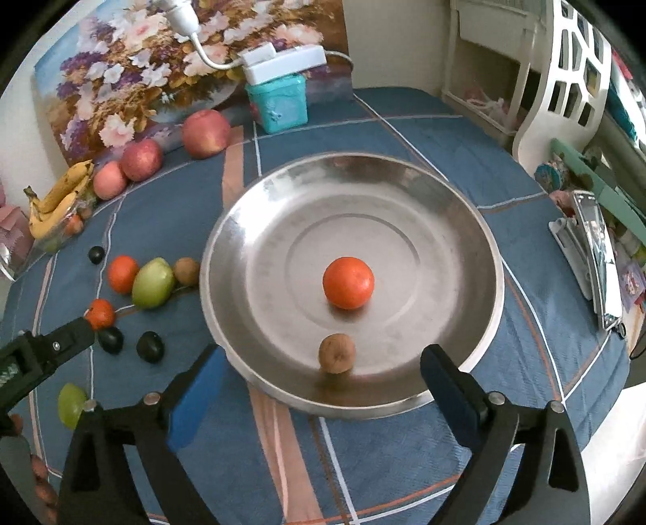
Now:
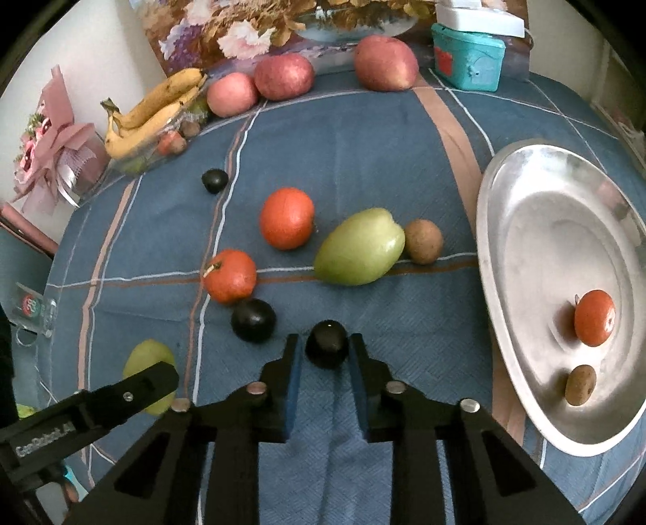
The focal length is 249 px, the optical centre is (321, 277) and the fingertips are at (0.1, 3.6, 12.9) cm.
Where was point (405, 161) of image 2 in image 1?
[194, 218]
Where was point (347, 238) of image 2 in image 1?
[138, 280]
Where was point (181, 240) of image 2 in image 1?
[79, 300]
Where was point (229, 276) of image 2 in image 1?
[96, 314]
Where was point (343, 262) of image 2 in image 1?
[140, 295]
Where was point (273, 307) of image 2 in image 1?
[121, 330]
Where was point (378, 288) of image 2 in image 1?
[169, 307]
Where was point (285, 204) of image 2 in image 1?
[117, 266]
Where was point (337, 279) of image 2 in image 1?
[142, 305]
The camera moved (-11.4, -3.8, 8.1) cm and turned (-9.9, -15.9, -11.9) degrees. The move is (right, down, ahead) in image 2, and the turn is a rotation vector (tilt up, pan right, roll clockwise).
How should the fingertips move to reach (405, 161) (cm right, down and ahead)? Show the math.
In image 1: (194, 218)
Lens distortion: too large to triangulate
Depth ≈ 17.1 cm
Right of the camera ≈ 6.5 cm
Down from the camera ≈ -9.0 cm
Offset = (right, down, depth) - fingertips = (6.5, -9.0, 17.1) - (0.1, 3.6, 12.9) = (6.4, -12.6, 4.2) cm
Between the fingers? no
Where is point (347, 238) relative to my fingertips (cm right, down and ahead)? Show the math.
In image 1: (138, 280)
Lens distortion: too large to triangulate
Depth ≈ 12.7 cm
Right of the camera = (x - centre x) * depth / focal length = (347 - 321) * 12.7 / 249 = 1.3 cm
Down from the camera = (y - centre y) * depth / focal length = (238 - 277) * 12.7 / 249 = -2.0 cm
Offset = (right, down, depth) - fingertips = (1.3, -2.0, 12.7) - (0.1, 3.6, 12.9) = (1.2, -5.6, -0.2) cm
Between the fingers? no
